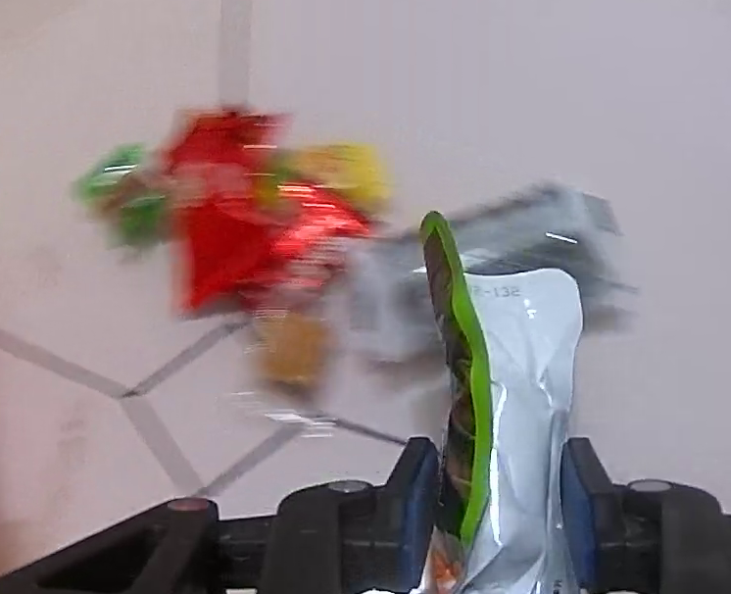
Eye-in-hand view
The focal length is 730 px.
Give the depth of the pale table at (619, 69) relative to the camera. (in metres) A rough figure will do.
Its depth is about 0.31 metres.

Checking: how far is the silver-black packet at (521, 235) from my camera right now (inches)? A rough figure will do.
It's roughly 9 inches from the lens.

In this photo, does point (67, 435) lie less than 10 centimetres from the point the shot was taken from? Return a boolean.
false

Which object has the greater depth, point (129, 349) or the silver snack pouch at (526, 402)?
point (129, 349)

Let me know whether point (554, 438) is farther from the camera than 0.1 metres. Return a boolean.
true

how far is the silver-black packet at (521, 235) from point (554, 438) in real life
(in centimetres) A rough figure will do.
It comes to 9 centimetres.

